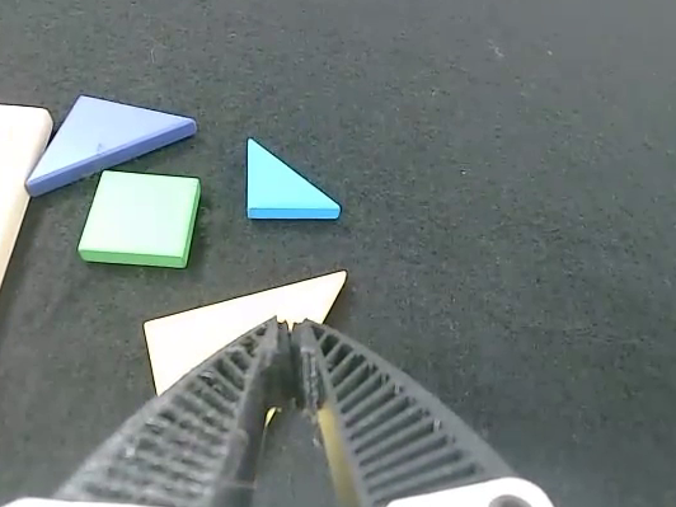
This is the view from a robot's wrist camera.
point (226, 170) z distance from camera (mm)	224
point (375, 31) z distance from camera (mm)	272
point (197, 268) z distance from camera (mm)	203
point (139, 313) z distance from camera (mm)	193
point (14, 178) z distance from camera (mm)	211
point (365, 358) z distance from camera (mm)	111
